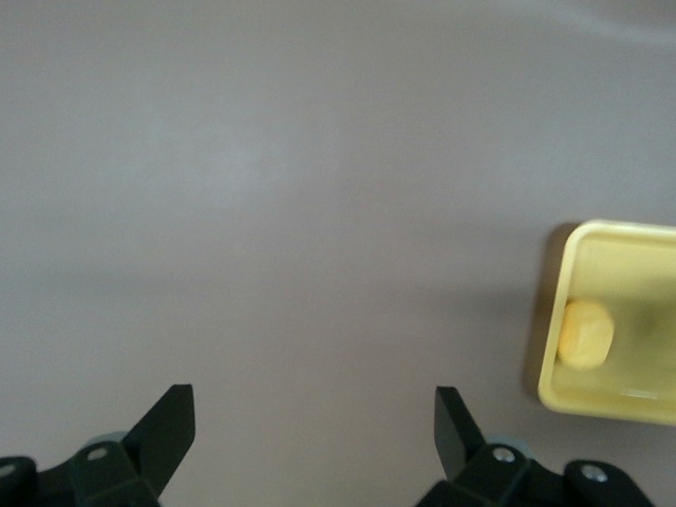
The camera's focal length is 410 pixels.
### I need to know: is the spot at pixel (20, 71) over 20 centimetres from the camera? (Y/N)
Y.

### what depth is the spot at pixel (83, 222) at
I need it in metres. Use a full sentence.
The z-distance from the camera to the spot at pixel (83, 222) is 0.602 metres.

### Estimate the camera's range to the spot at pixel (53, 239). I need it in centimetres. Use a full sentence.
Seen from the camera, the spot at pixel (53, 239) lies at a depth of 61.0 centimetres.

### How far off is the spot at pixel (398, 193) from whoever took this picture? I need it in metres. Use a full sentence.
Along the camera's viewing axis, the spot at pixel (398, 193) is 0.557 metres out.

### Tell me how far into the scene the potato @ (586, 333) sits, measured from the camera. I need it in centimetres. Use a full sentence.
The potato @ (586, 333) lies at roughly 52.2 centimetres from the camera.

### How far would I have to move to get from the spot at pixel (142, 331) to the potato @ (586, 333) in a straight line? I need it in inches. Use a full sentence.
Measured in 3D, the distance from the spot at pixel (142, 331) to the potato @ (586, 333) is 24.7 inches.

